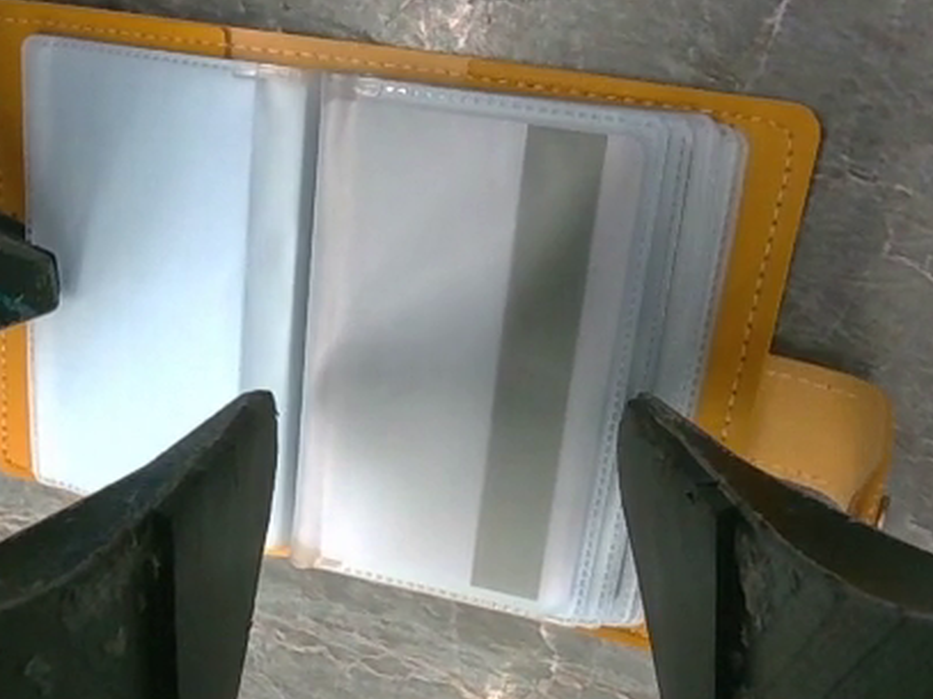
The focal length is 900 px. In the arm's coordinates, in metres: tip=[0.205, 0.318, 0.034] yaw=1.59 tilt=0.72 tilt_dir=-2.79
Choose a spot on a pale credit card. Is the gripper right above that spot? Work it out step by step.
Pale credit card: pixel (461, 342)
Spot straight below the gripper: (464, 392)
Offset right in the picture ~ -0.001 m
Offset up in the picture ~ 0.009 m
Picture right, in the arm's axes = (cos(yaw), sin(yaw)) = (cos(1.59), sin(1.59)) = (-0.019, 1.000)
Picture up, in the arm's axes = (-sin(yaw), cos(yaw)) = (-1.000, -0.019)
Move = offset right * picture right + offset up * picture up = -0.001 * (-0.019, 1.000) + 0.009 * (-1.000, -0.019) = (-0.009, -0.001) m
Goal = tip + move = (0.205, 0.318) + (-0.009, -0.001) = (0.196, 0.317) m
Distance to move = sqrt((-0.009)**2 + (-0.001)**2) = 0.009 m
Lined up (within 0.02 m)? 0.009 < 0.02, so yes
